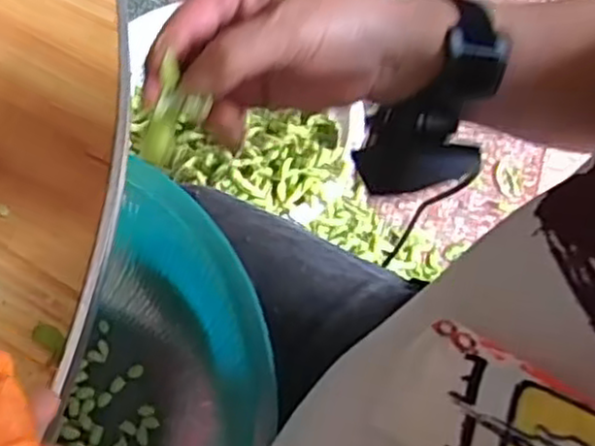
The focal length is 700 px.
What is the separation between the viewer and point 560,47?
1.178ft

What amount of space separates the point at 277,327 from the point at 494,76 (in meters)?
0.276

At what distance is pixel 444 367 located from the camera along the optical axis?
0.808 feet

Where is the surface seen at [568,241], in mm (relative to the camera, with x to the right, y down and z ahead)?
(85, 5, 253)

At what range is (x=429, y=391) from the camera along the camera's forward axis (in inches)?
9.90

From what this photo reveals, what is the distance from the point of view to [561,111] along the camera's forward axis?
381 millimetres

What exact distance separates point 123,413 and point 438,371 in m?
0.421

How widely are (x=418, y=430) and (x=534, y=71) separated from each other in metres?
0.193

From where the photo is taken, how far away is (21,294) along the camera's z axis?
0.340 meters

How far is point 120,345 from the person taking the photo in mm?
625

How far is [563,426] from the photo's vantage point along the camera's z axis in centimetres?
21.6

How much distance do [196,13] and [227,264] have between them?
0.254m

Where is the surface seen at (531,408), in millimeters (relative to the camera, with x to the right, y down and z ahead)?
(64, 52, 225)

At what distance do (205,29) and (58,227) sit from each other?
5.33 inches

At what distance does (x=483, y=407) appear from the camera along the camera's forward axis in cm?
23.6

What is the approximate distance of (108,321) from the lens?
0.629m

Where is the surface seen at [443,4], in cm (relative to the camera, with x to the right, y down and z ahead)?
(6.5, -10.2, 33.7)
